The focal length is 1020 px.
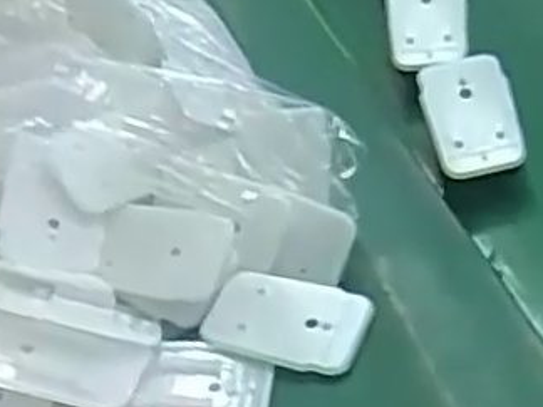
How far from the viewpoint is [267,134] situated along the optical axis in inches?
19.13

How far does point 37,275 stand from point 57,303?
0.81 inches

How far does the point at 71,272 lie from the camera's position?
0.469 m

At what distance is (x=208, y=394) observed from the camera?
17.10 inches

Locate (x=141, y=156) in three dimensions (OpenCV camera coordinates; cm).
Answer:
(-5.7, -2.1, 48.0)

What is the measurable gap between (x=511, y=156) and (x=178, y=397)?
0.195 meters

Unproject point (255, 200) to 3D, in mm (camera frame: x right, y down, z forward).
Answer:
(-6, -1, 479)

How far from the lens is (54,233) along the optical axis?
47.7cm

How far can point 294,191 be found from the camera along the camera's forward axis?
0.480 metres

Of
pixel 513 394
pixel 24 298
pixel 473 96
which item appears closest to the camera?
pixel 513 394

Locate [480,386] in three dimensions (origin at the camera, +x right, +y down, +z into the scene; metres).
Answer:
(0.087, 0.076, 0.418)

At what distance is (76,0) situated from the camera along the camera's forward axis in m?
0.539

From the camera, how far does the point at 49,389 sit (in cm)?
42.3

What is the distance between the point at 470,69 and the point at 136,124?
166 millimetres

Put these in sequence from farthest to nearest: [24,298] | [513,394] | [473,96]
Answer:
[473,96] > [24,298] > [513,394]

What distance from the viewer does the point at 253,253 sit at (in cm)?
48.3

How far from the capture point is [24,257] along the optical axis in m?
0.473

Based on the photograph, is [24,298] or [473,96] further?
[473,96]

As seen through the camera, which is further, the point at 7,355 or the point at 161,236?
the point at 161,236

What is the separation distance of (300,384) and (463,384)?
6.9cm

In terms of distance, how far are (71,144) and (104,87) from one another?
0.031 m

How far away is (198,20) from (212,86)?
76 millimetres
